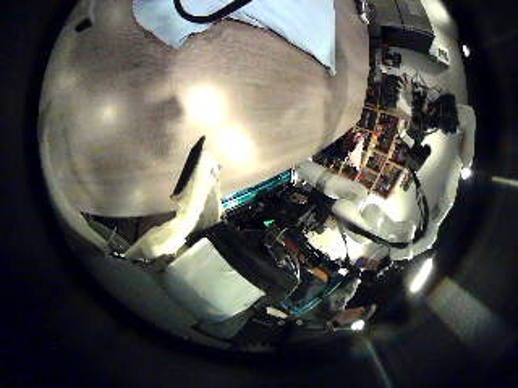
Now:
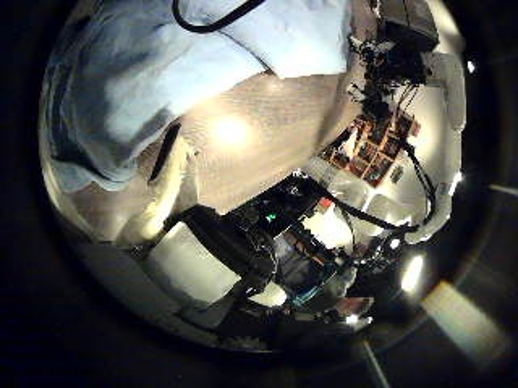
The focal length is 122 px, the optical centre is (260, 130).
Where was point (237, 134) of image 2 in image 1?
[220, 127]
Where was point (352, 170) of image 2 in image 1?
[361, 181]
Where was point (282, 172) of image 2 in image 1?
[269, 169]
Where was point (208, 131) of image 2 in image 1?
[199, 122]
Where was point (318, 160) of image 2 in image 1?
[313, 166]
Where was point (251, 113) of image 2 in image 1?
[231, 112]
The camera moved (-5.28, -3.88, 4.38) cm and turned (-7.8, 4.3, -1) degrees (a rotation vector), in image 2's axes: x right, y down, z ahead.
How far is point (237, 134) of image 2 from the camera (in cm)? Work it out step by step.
Match in image 1: (220, 127)
Lens distortion: small
Without the rotation = (220, 127) rotated by (7.8, -4.3, 1) degrees = (209, 109)
Shift in x = 209 - 237 = -28 px
Pixels from centre = 209 - 260 = -51 px
Depth = (focal length * move right - pixels from centre * move ahead) / shift = (122 * (-5.28) - (-51) * 4.38) / (-28) = (-644.16 - (-223.38)) / (-28) = -420.78 / (-28) = 15.0 cm
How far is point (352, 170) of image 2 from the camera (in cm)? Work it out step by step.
Match in image 1: (361, 181)
Lens distortion: too large to triangulate
Depth by eye: about 211.5 cm
